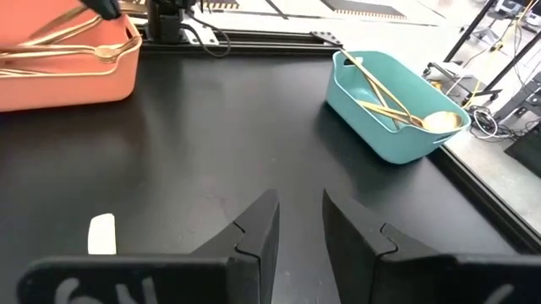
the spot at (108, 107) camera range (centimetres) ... 35
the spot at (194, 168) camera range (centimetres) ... 32
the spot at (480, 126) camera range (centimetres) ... 252
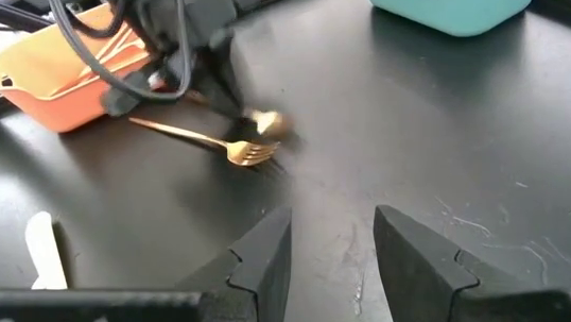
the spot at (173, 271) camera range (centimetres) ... 27
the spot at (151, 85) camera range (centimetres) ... 30
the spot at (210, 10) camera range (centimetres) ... 27
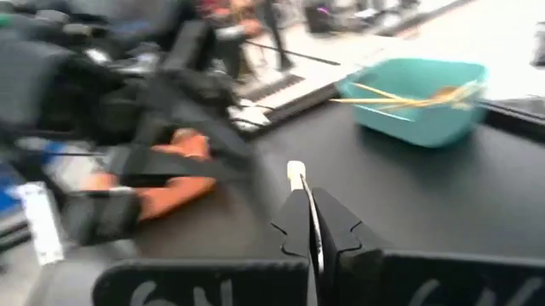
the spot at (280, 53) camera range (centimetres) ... 385
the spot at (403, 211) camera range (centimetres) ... 34
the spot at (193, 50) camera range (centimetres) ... 21
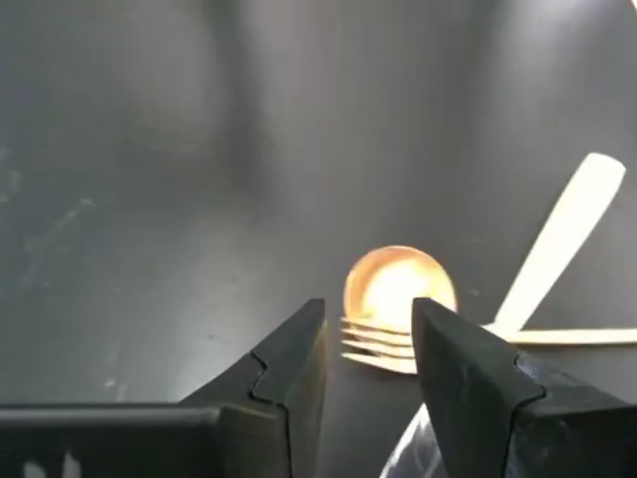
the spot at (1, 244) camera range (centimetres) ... 23
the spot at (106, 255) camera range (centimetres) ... 22
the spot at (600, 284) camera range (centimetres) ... 20
